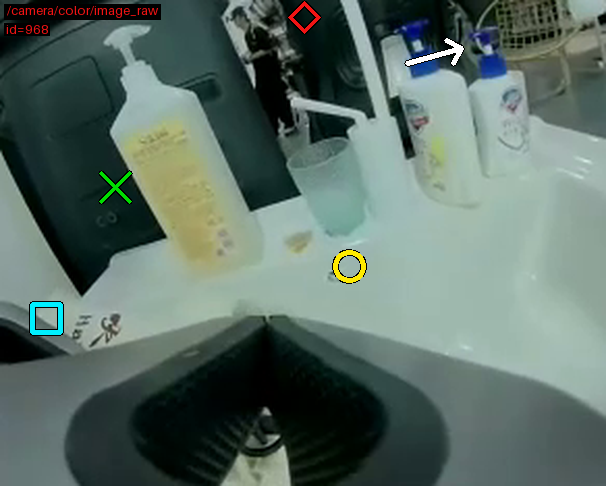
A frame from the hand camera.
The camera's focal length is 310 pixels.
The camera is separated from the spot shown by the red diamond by 26.9 in.
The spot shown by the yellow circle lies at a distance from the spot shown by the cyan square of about 22.0 in.
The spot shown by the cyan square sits 19.5 in from the camera.
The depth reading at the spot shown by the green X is 21.5 in.
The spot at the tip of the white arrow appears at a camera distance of 28.9 in.
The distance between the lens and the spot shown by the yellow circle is 14.3 in.
